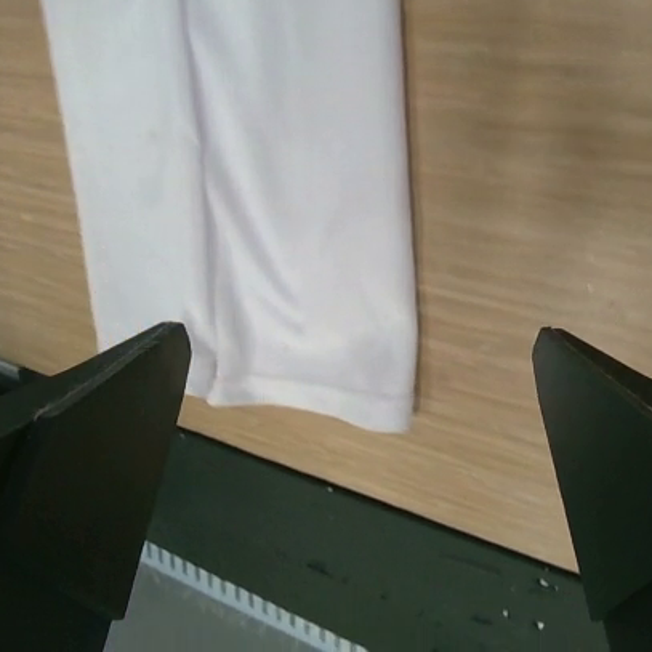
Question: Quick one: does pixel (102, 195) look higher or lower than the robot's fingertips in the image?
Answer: Higher.

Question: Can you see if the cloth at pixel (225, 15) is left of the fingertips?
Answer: Yes.

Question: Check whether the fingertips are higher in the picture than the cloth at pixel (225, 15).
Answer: No.

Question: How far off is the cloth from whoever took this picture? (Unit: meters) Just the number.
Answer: 0.303

